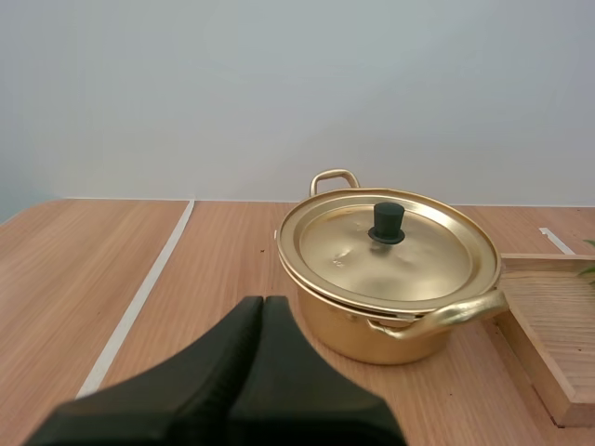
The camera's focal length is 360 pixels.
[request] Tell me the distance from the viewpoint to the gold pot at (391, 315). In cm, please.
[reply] 21.9 cm.
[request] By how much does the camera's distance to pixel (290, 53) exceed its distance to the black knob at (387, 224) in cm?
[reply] 13.3 cm.
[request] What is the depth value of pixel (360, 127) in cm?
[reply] 45.0 cm.
